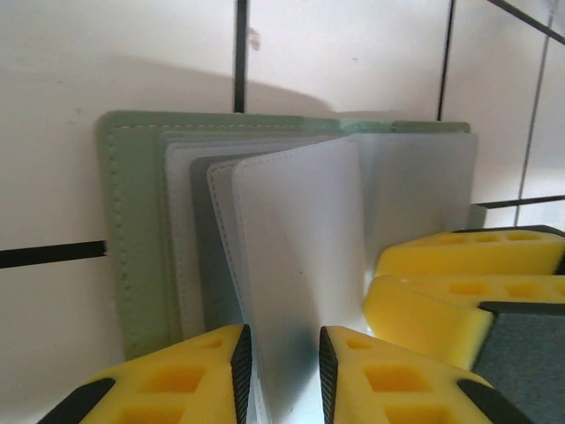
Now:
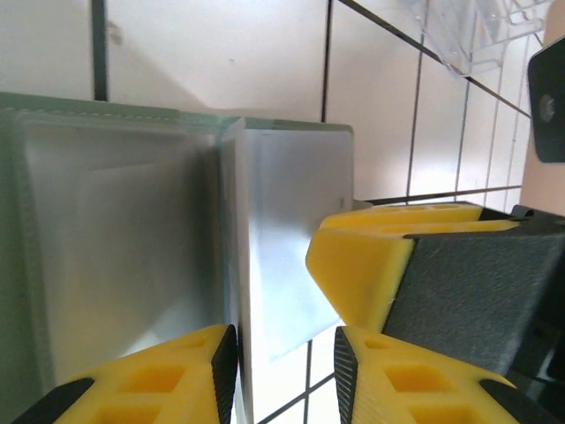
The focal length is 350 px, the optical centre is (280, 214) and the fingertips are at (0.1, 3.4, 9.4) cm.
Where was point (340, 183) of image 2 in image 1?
[459, 187]
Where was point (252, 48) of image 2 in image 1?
[375, 45]
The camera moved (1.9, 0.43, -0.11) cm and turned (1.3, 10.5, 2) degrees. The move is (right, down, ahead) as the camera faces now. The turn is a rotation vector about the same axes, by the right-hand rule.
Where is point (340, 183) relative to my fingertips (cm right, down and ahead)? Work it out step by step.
Match in image 1: (459, 187)
Lens distortion: small
Without the rotation = (459, 187) rotated by (-1.3, -10.5, -2) degrees = (383, 192)
Shift in x = 383 - 340 = 43 px
Pixels from centre = 383 - 280 = 103 px
Depth = (focal length · move right - pixels from centre · move ahead) / shift = (350 · 1.9 - 103 · (-0.11)) / 43 = (665 - (-11.33)) / 43 = 676.33 / 43 = 15.7 cm
Right of the camera = (x - centre x) · depth / focal length = (340 - 280) · 15.7 / 350 = 2.7 cm
Down from the camera = (y - centre y) · depth / focal length = (183 - 214) · 15.7 / 350 = -1.4 cm
Offset = (right, down, depth) - fingertips = (2.7, -1.4, 15.7) - (0.1, 3.4, 9.4) = (2.6, -4.8, 6.3) cm
Between the fingers? no
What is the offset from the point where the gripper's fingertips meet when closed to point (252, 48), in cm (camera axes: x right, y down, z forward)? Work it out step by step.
Match in image 1: (375, 45)
Lens distortion: small
Without the rotation = (375, 45) rotated by (-1.3, -10.5, -2) degrees = (303, 58)
Shift in x = 303 - 252 = 51 px
Pixels from centre = 303 - 280 = 23 px
Depth = (focal length · move right - pixels from centre · move ahead) / shift = (350 · 1.9 - 23 · (-0.11)) / 51 = (665 - (-2.53)) / 51 = 667.53 / 51 = 13.1 cm
Right of the camera = (x - centre x) · depth / focal length = (252 - 280) · 13.1 / 350 = -1.0 cm
Down from the camera = (y - centre y) · depth / focal length = (48 - 214) · 13.1 / 350 = -6.2 cm
Offset = (right, down, depth) - fingertips = (-1.0, -6.2, 13.1) - (0.1, 3.4, 9.4) = (-1.1, -9.6, 3.7) cm
Between the fingers? no
